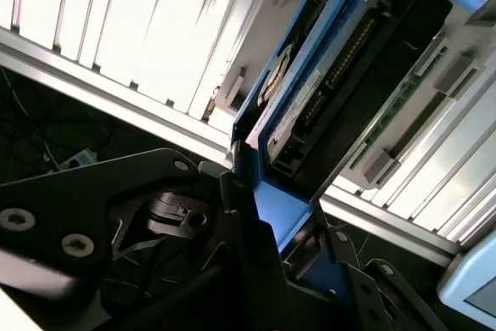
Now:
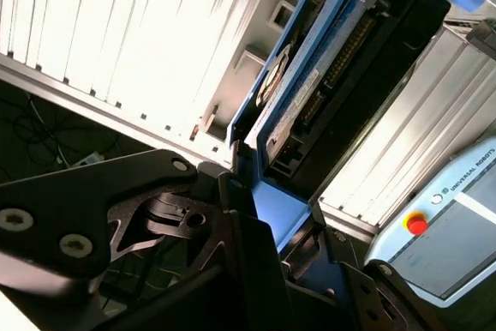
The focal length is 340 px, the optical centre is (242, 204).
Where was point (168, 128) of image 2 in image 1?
[170, 103]
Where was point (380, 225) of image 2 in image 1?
[463, 242]
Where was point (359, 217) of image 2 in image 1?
[435, 231]
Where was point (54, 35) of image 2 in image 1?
out of view
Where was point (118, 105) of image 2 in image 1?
[96, 69]
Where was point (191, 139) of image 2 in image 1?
[204, 120]
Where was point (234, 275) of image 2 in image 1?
on the gripper
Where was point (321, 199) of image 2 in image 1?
[385, 207]
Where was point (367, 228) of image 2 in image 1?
[443, 246]
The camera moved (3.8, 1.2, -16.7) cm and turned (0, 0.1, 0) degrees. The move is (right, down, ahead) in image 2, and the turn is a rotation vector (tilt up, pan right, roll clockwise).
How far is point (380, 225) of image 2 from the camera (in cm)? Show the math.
In image 1: (463, 242)
Lens distortion: small
Corrected for the turn = (463, 242) rotated by (0, -0.1, 0) degrees = (462, 242)
Parallax in x = 462 - 380 = 82 px
Pixels from centre = 462 - 242 = 220 px
Depth = (focal length * move right - pixels from centre * move ahead) / parallax = (340 * 3.8 - 220 * (-16.7)) / 82 = (1292 - (-3674)) / 82 = 4966 / 82 = 60.6 cm
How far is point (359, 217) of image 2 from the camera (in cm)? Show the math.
In image 1: (435, 231)
Lens distortion: small
Corrected for the turn = (435, 231) rotated by (0, -0.1, 0) degrees = (434, 231)
Parallax in x = 434 - 359 = 75 px
Pixels from centre = 434 - 242 = 192 px
Depth = (focal length * move right - pixels from centre * move ahead) / parallax = (340 * 3.8 - 192 * (-16.7)) / 75 = (1292 - (-3206.4)) / 75 = 4498.4 / 75 = 60.0 cm
